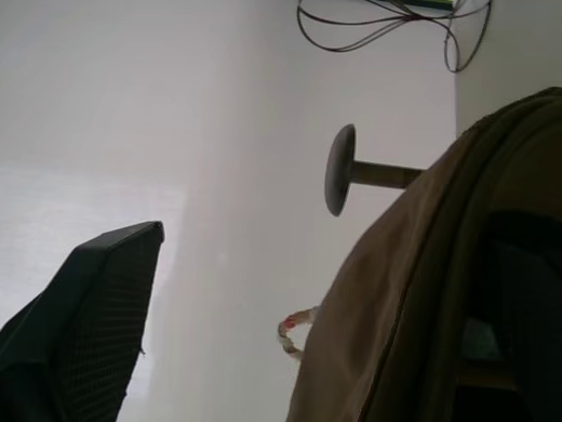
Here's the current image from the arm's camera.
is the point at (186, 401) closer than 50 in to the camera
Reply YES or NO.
YES

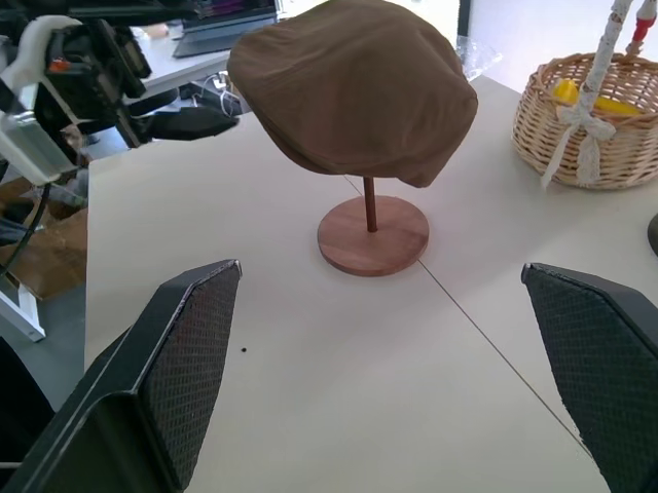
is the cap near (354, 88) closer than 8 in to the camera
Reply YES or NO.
NO

